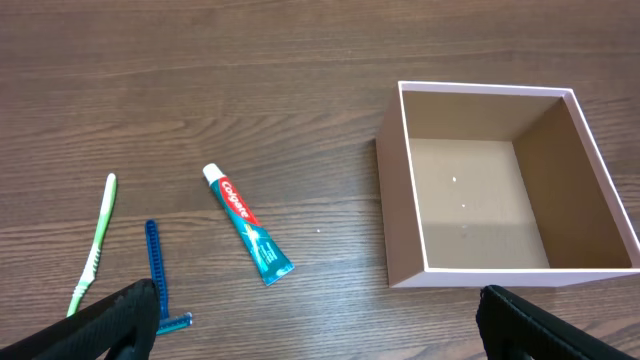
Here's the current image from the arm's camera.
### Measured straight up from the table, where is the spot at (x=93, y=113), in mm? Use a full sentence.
Relative to the table, the height of the spot at (x=93, y=113) is 0 mm.

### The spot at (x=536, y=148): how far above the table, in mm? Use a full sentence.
Relative to the table, the height of the spot at (x=536, y=148) is 38 mm.

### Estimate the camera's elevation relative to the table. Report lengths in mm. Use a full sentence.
The camera is 343 mm above the table.

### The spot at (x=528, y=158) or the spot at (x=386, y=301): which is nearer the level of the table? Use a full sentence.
The one that's lower is the spot at (x=386, y=301).

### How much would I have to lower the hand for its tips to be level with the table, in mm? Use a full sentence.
The fingertips are 243 mm off the table.

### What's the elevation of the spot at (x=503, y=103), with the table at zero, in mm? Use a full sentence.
The spot at (x=503, y=103) is 77 mm above the table.

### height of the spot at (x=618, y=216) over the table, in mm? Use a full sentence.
Relative to the table, the height of the spot at (x=618, y=216) is 100 mm.

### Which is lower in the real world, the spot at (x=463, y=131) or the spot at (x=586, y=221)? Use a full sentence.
The one that's lower is the spot at (x=463, y=131).

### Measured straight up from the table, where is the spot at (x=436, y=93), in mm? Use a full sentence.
The spot at (x=436, y=93) is 89 mm above the table.

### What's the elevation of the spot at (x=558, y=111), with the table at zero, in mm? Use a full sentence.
Measured up from the table, the spot at (x=558, y=111) is at 85 mm.

